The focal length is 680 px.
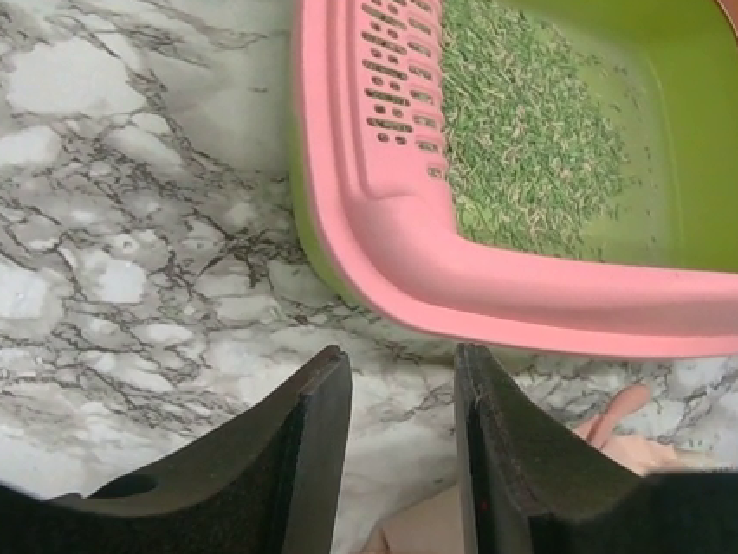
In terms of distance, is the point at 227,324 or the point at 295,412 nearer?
the point at 295,412

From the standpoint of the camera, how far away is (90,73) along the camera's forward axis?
1.100ft

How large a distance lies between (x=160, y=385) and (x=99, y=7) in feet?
0.612

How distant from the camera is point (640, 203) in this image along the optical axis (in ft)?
1.664

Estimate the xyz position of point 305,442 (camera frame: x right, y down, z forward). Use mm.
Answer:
(-8, 23, 94)

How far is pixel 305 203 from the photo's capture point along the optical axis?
317mm

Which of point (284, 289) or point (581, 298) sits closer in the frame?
point (581, 298)

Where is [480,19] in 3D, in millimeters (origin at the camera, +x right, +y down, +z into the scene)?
(77, -177, 461)

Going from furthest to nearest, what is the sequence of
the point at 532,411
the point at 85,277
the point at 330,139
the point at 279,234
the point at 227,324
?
1. the point at 279,234
2. the point at 227,324
3. the point at 85,277
4. the point at 330,139
5. the point at 532,411

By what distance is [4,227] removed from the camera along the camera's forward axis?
0.306 metres

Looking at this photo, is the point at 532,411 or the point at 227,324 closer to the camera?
the point at 532,411

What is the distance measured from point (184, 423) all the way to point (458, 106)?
9.66 inches

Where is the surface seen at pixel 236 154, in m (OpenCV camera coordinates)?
(-0.069, -0.064, 0.363)

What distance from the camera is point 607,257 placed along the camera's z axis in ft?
1.571

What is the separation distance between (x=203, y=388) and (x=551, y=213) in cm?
25.7

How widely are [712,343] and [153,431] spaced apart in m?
0.318

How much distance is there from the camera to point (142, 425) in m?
0.316

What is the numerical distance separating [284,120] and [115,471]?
0.197 m

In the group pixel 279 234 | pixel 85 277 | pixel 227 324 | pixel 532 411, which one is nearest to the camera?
pixel 532 411

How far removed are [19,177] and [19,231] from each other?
0.080 ft

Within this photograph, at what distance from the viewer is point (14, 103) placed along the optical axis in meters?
0.317

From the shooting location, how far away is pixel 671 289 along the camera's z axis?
12.06 inches

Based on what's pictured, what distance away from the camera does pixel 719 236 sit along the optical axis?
480 mm
